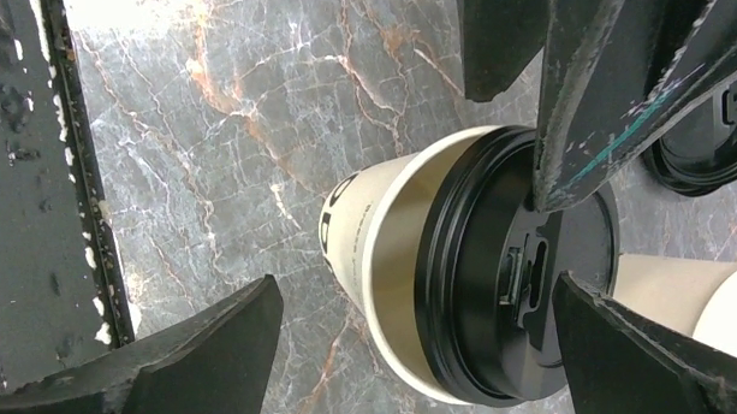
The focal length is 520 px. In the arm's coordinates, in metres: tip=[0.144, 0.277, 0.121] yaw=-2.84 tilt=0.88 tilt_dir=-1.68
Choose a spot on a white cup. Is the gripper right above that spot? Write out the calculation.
White cup: at (733, 305)
Going straight down, the gripper lands at: (416, 287)
Gap right in the picture ≈ 0.149 m
Gap up in the picture ≈ -0.022 m
Picture right, in the arm's axes = (cos(yaw), sin(yaw)) = (cos(-2.84), sin(-2.84)) = (-0.955, -0.297)
Picture up, in the arm's axes = (-sin(yaw), cos(yaw)) = (0.297, -0.955)
Move = gap right × picture right + gap up × picture up = 0.149 × (-0.955, -0.297) + (-0.022) × (0.297, -0.955) = (-0.149, -0.023) m
Goal = tip + move = (0.144, 0.277) + (-0.149, -0.023) = (-0.005, 0.254) m
Length of the move = √((-0.149)² + (-0.023)²) = 0.151 m
Lined up (within 0.02 m)? 0.151 ≥ 0.02, so no
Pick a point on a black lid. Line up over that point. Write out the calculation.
Black lid: at (726, 136)
Going straight down, the gripper lands at: (416, 287)
Gap right in the picture ≈ 0.267 m
Gap up in the picture ≈ 0.057 m
Picture right, in the arm's axes = (cos(yaw), sin(yaw)) = (cos(-2.84), sin(-2.84)) = (-0.955, -0.297)
Picture up, in the arm's axes = (-sin(yaw), cos(yaw)) = (0.297, -0.955)
Move = gap right × picture right + gap up × picture up = 0.267 × (-0.955, -0.297) + 0.057 × (0.297, -0.955) = (-0.238, -0.134) m
Goal = tip + move = (0.144, 0.277) + (-0.238, -0.134) = (-0.094, 0.143) m
Length of the move = √((-0.238)² + (-0.134)²) = 0.273 m
Lined up before moving (within 0.02 m)? 0.273 ≥ 0.02, so no
